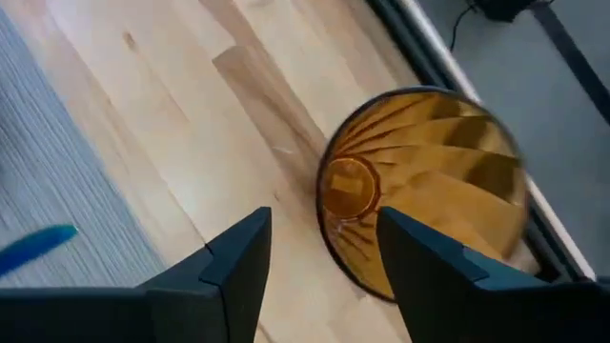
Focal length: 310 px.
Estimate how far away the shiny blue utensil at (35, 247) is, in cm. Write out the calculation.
True size ≈ 2.0 cm
Endpoints: (29, 235), (40, 256)
Size in the image = √((40 - 29)² + (256 - 235)²) = 24 px
Depth = focal length × true size / size in the image = 310 × 2.0 / 24 = 25.8 cm
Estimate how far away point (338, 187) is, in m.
0.280
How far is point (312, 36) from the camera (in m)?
0.284
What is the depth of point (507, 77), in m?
1.126
